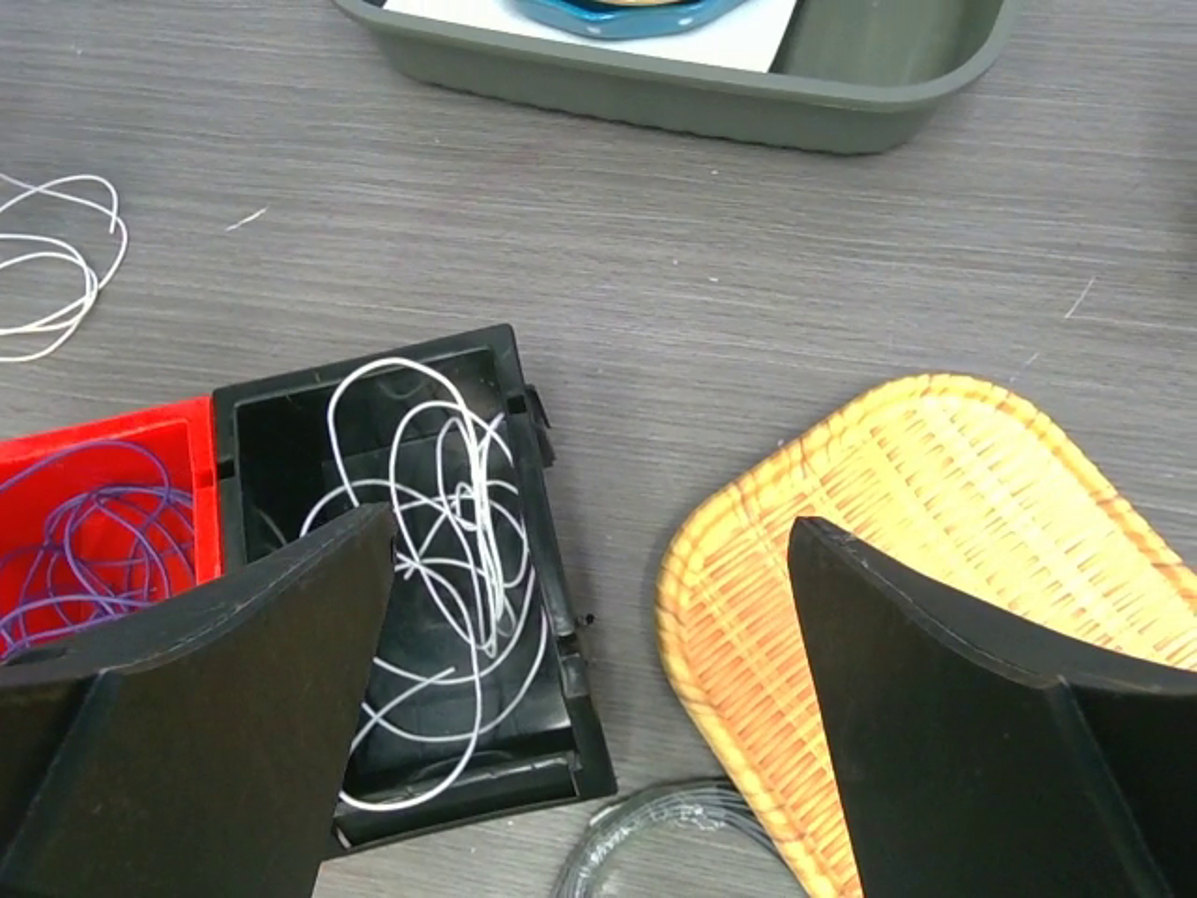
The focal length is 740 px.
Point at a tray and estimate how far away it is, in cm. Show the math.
Location: (866, 70)
Endpoints: (408, 76), (980, 76)
Size in pixels = 980 − 408 = 572 px
Physical size ≈ 29.2 cm
Distance = focal length × physical size / size in pixels = 740 × 29.2 / 572 = 37.8 cm
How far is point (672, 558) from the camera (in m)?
0.306
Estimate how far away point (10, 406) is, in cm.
37.4
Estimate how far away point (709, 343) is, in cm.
36.0
